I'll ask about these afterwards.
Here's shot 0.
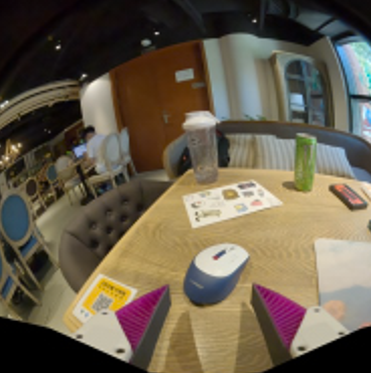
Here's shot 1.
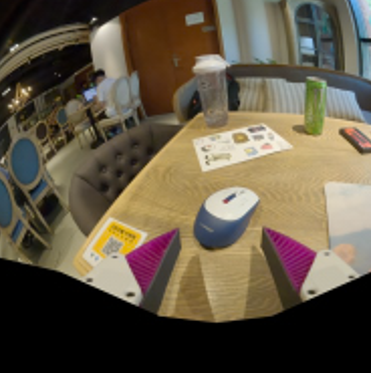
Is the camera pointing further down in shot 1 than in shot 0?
yes
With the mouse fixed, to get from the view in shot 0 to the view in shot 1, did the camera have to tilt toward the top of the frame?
no
